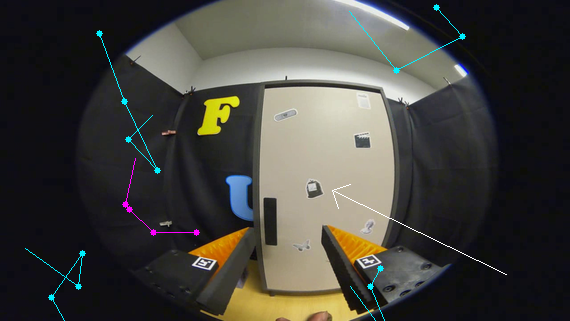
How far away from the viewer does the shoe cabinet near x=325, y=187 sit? Its depth is about 34.4 centimetres.
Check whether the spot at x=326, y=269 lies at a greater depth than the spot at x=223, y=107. no
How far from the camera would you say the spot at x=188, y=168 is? 77.4 centimetres from the camera.
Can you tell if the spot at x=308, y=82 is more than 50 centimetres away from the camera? no
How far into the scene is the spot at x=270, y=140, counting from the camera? 36.4 centimetres.
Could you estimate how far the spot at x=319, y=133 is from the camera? The camera is 35.3 centimetres from the spot at x=319, y=133.
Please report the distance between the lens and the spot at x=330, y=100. Somewhere near 35.3 centimetres.
